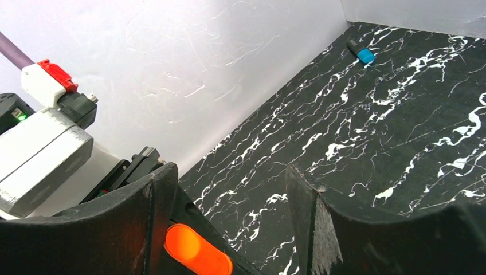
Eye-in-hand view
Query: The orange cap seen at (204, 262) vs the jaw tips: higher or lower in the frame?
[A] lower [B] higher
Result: [A] lower
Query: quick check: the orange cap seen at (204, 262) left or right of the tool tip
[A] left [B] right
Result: [A] left
